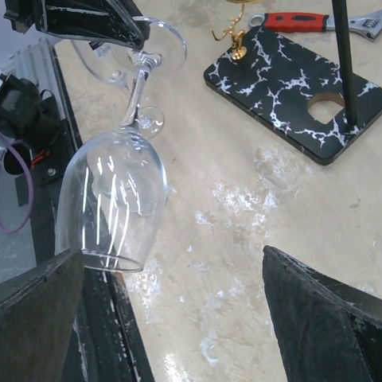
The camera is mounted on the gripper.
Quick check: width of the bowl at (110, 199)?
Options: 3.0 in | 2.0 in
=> 3.0 in
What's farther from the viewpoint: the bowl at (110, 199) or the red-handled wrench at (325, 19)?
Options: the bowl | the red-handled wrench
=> the red-handled wrench
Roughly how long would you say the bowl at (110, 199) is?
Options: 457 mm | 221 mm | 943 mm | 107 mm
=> 107 mm
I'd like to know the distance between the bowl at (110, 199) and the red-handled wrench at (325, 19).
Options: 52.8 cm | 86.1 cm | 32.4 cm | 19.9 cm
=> 52.8 cm
